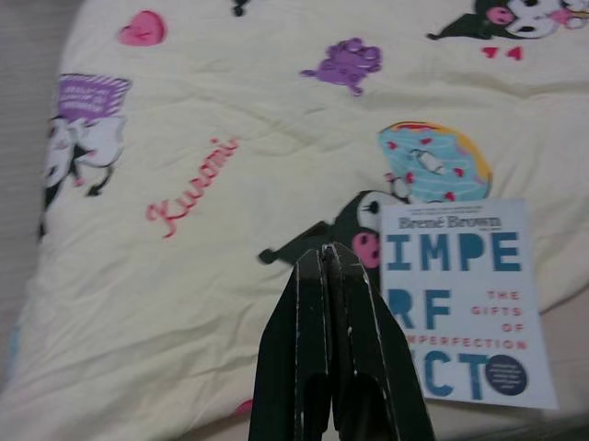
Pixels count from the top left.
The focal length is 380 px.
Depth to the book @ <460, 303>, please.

373 mm

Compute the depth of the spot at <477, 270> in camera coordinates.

379 mm

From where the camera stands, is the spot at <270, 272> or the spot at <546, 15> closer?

the spot at <270, 272>

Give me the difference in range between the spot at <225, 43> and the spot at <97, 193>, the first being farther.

106 mm

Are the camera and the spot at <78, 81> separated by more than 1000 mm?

no

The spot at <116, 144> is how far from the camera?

455 mm

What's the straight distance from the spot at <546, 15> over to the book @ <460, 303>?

472 mm

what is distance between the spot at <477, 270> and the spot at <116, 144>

429 mm

